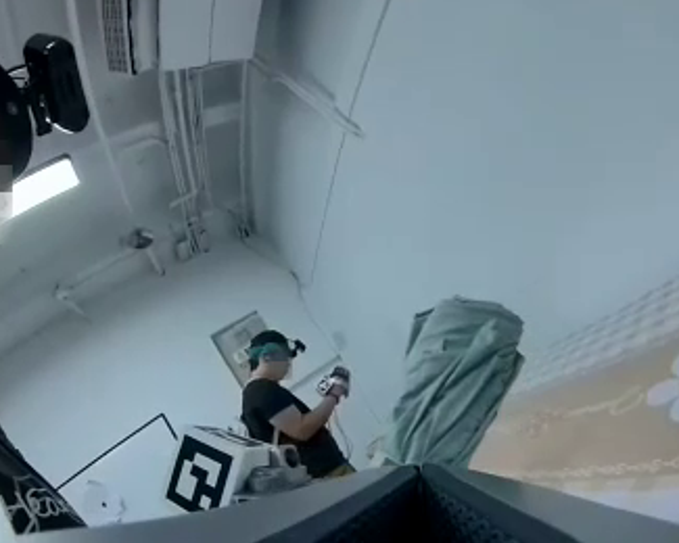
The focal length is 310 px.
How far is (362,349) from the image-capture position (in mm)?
2157

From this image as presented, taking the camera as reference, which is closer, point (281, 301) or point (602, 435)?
point (602, 435)

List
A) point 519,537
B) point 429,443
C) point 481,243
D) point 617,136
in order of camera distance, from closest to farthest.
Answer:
point 519,537, point 429,443, point 617,136, point 481,243

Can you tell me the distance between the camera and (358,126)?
1.34 meters

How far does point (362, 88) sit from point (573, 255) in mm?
1026

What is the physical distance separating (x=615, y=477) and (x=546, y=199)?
2.541 feet

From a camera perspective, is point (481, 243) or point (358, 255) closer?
point (481, 243)

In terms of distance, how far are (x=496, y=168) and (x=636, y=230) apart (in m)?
0.46

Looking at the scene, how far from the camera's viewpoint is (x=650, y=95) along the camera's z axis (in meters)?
0.46

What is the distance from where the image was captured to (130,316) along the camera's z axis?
2.46 metres

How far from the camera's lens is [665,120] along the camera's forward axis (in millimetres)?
456

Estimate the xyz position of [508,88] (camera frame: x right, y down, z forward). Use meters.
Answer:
(0.449, -0.540, 0.758)

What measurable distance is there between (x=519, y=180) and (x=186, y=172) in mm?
2169

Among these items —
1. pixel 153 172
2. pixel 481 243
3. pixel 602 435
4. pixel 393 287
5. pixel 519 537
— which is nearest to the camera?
pixel 519 537

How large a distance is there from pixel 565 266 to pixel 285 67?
65.40 inches

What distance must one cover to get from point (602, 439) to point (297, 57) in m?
1.86

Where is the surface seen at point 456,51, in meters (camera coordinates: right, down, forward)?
(0.320, -0.692, 0.837)

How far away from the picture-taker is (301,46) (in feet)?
4.67

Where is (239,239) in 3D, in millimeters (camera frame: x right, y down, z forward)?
(-885, -289, 2859)

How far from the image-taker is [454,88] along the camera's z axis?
899 millimetres

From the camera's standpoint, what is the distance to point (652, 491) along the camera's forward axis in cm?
18.1

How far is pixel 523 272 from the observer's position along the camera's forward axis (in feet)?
3.08
